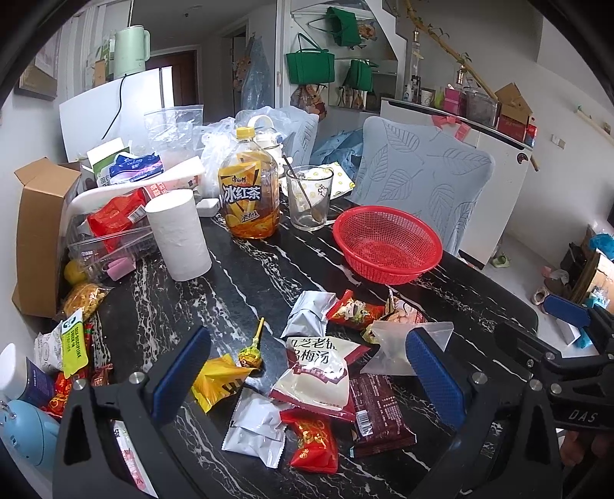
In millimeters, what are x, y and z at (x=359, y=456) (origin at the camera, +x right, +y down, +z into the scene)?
(52, 192, 165)

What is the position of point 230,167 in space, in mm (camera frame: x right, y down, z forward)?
(-121, -147, 341)

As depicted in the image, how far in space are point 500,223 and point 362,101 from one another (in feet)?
6.33

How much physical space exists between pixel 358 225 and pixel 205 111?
11.954ft

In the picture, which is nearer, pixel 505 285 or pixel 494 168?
pixel 494 168

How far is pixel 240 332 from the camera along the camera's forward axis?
0.28 m

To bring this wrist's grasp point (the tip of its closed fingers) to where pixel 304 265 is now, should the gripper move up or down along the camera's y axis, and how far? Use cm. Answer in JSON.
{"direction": "up", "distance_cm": 2.5}

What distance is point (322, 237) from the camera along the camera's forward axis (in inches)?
17.34

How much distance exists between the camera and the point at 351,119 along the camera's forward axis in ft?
6.11

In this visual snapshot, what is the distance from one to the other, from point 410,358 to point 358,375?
135 millimetres

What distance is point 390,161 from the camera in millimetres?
674

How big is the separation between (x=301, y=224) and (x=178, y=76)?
3.83 meters

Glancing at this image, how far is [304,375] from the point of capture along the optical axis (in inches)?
7.59

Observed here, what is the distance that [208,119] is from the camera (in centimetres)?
288.4

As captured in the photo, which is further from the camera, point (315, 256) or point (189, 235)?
point (315, 256)

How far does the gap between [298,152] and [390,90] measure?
2.34 meters

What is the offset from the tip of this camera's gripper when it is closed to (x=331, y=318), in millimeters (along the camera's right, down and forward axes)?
(30, 35, 144)

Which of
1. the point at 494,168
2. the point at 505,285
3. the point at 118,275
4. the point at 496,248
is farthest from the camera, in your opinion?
the point at 496,248

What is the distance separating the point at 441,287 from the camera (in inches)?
13.53

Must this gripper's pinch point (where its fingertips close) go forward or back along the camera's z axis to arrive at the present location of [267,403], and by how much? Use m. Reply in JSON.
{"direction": "forward", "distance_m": 0.063}

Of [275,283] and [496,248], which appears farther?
[496,248]

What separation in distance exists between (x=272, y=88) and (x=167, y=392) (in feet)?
7.21

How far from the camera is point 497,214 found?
120.1 centimetres

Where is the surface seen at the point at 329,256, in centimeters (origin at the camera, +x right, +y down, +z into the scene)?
(3.9, -0.6, 39.8)

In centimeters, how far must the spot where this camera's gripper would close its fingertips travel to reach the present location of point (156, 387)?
8.8

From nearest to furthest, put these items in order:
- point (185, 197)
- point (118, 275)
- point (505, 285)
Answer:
point (185, 197), point (118, 275), point (505, 285)

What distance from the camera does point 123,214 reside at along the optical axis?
355 mm
